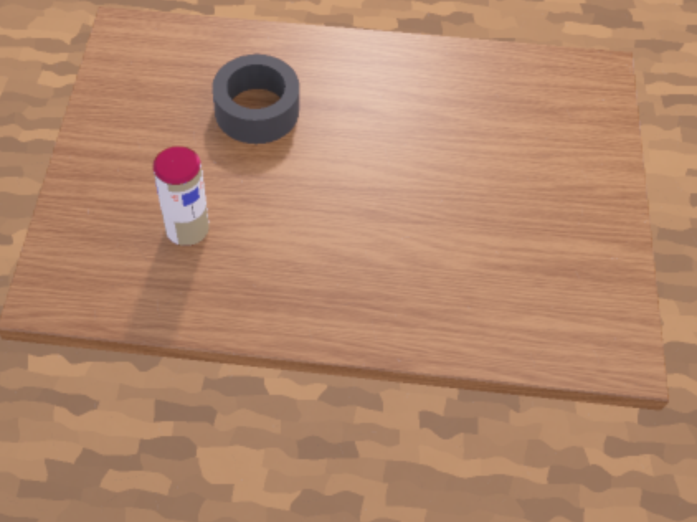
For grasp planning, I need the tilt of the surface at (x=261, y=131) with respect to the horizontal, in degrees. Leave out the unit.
90
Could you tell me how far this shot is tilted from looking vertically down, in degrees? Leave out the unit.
31
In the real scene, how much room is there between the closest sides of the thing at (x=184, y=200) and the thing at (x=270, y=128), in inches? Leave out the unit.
5
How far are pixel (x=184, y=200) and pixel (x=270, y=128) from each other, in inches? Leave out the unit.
8
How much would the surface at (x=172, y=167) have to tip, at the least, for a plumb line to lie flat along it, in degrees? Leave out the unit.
90
